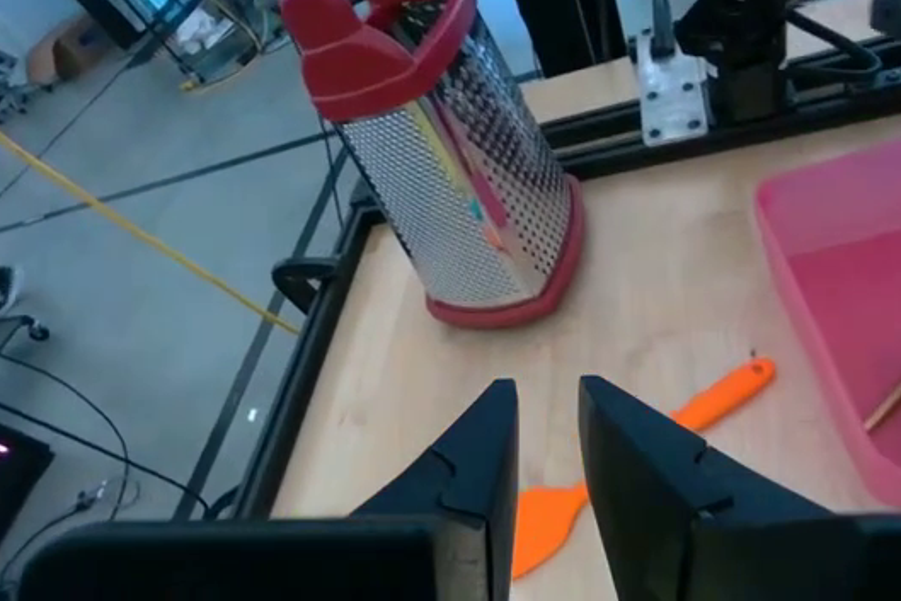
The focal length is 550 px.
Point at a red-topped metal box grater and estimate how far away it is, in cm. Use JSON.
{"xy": [450, 142], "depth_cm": 31.2}
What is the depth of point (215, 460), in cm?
166.4
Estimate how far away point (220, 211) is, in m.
2.699
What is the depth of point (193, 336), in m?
2.117
